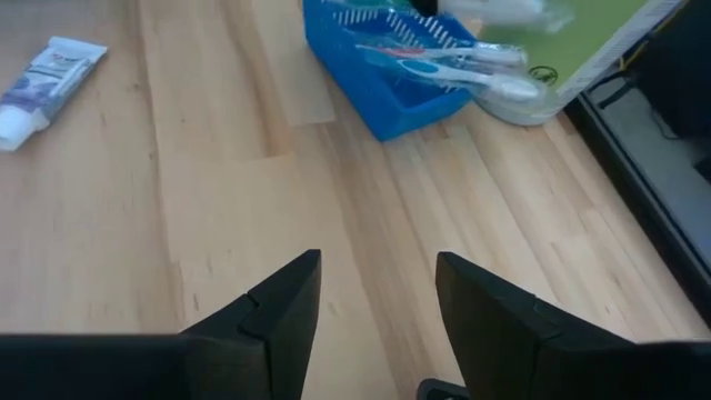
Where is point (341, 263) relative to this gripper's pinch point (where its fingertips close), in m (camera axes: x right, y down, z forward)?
(-0.018, 0.023, 0.130)

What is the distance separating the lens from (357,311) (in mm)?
228

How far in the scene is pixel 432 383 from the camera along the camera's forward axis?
0.17m

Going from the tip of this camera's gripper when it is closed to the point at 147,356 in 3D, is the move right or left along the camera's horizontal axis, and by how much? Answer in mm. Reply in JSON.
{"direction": "left", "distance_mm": 30}

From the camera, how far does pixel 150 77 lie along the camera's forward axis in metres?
0.27

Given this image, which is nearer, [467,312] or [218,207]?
[467,312]

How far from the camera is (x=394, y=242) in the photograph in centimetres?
25.7

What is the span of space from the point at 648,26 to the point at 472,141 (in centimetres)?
14.3

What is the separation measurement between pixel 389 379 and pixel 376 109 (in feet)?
0.60

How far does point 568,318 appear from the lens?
66 mm

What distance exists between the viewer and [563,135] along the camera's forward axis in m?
0.36

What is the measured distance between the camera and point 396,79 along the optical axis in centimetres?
31.2

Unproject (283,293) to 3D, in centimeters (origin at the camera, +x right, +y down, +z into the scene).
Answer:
(-1.4, 1.9, 7.4)

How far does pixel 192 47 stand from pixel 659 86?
2.44 meters

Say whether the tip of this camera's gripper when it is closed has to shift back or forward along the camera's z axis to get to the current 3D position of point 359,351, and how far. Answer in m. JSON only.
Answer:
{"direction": "forward", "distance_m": 0.108}

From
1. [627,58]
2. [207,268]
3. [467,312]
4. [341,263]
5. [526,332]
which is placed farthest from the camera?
[627,58]

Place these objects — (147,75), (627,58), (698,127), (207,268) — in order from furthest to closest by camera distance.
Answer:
(627,58) → (698,127) → (147,75) → (207,268)

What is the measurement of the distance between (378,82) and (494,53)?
9.5cm

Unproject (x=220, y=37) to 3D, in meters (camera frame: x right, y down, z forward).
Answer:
(-0.112, -0.140, 0.304)

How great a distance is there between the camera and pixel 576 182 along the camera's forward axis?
0.33 metres

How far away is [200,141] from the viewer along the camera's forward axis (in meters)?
0.26

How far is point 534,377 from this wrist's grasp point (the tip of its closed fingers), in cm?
5.4

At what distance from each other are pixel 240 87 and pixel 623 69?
239.0cm

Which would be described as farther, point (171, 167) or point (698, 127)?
point (698, 127)

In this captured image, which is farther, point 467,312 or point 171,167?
point 171,167

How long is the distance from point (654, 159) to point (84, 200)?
2232 millimetres

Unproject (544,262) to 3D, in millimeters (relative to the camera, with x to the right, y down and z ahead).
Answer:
(151, 48, 282)
